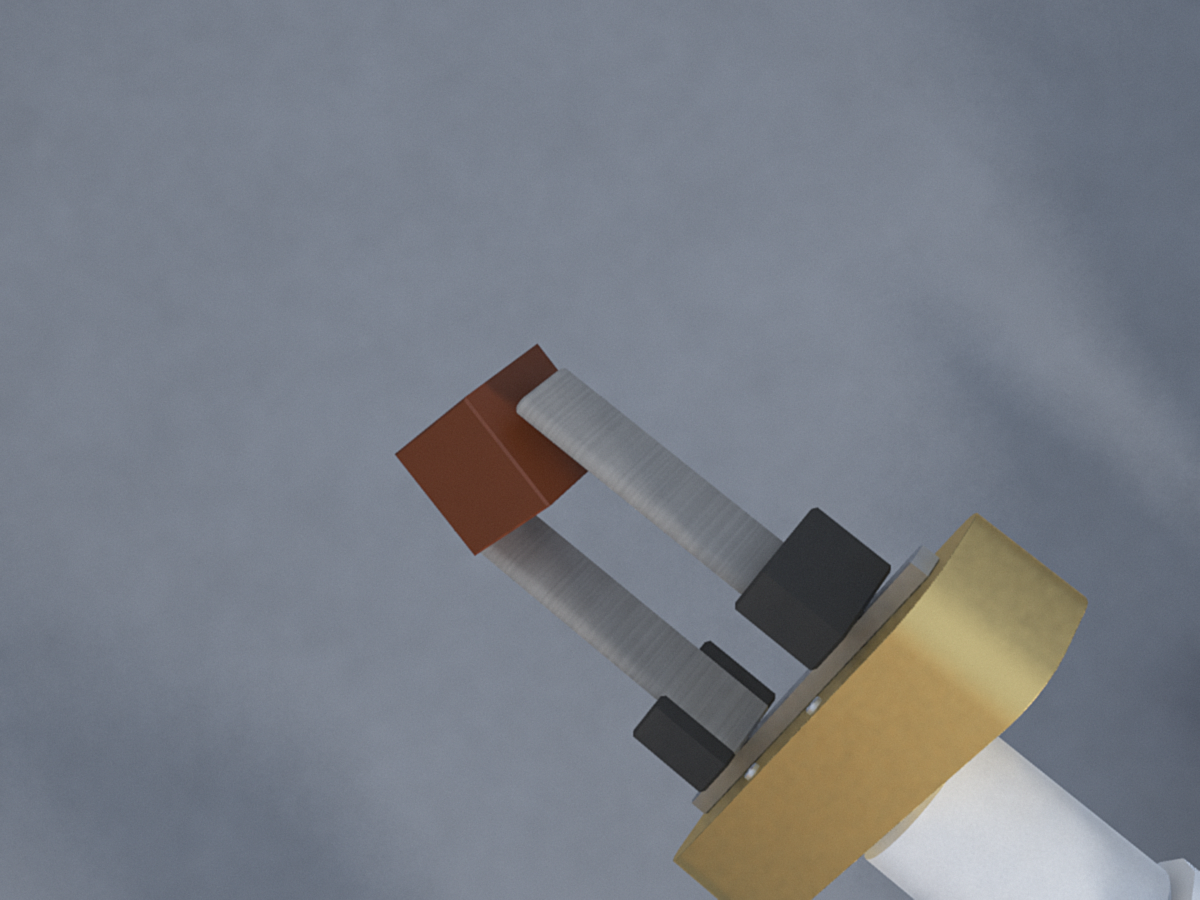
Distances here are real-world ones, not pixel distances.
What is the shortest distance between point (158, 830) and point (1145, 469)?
0.564 metres

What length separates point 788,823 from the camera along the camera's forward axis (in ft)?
1.225

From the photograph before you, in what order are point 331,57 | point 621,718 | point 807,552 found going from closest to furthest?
point 807,552 < point 621,718 < point 331,57

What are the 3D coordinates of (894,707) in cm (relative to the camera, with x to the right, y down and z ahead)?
(7.0, 6.1, 33.6)

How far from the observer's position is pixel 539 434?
383 mm

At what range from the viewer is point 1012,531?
2.531 ft

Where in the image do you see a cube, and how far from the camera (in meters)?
(491,457), 0.377 meters

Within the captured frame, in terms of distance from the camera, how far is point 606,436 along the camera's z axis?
375 millimetres

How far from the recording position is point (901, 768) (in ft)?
1.129

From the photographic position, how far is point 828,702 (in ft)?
1.137

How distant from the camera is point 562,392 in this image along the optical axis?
1.245 feet

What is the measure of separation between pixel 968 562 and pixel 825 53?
1.817 feet

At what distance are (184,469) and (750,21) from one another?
0.411m

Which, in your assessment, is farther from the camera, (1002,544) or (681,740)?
(681,740)

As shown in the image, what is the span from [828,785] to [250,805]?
46.4 centimetres

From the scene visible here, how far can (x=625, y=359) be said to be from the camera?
0.787 metres

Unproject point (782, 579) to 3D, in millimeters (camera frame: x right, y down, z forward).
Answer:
(45, 32, 349)

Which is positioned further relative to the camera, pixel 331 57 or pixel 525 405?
pixel 331 57
